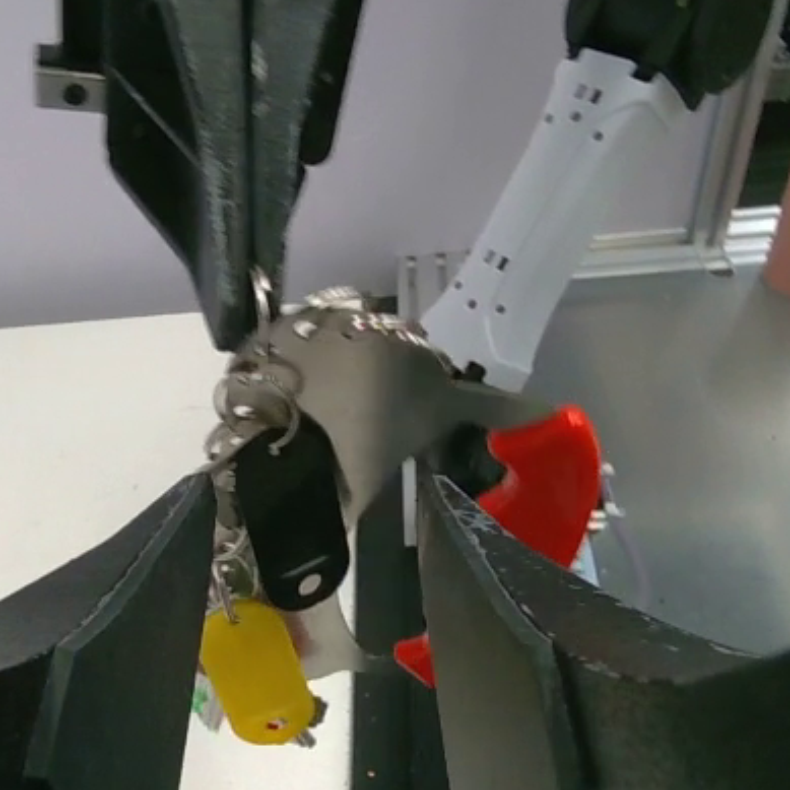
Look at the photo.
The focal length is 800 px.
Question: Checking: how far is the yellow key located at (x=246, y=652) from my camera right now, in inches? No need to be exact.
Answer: 7 in

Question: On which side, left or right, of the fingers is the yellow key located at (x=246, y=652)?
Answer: Left

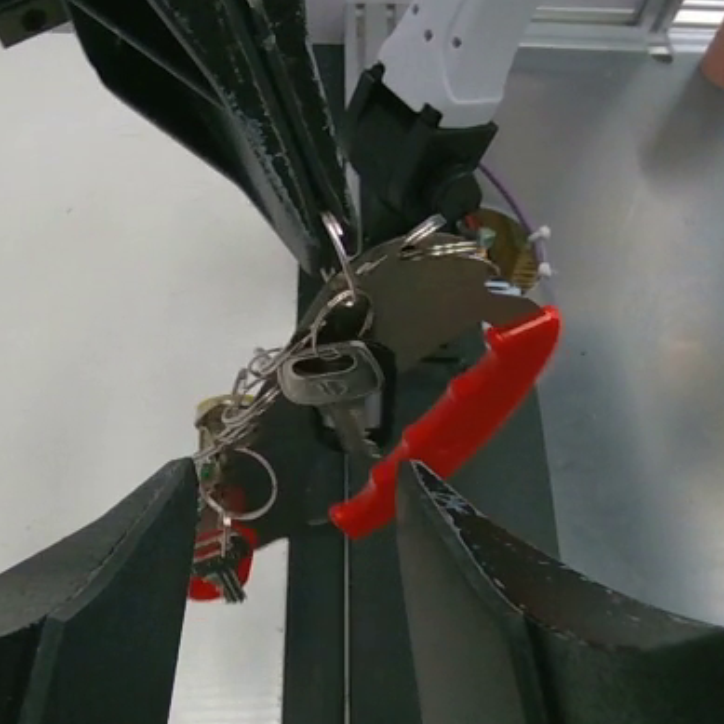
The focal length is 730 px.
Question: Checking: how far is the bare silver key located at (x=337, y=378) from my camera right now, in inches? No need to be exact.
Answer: 7 in

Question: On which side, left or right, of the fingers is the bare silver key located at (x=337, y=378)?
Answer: Right

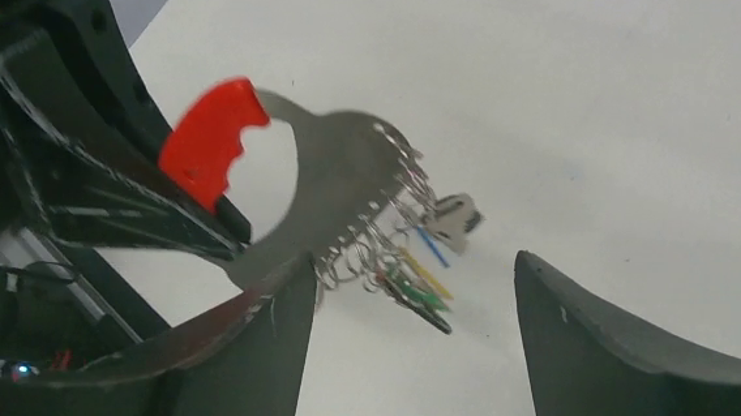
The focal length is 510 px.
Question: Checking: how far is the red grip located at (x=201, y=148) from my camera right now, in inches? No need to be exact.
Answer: 8 in

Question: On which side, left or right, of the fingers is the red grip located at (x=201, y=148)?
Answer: Left

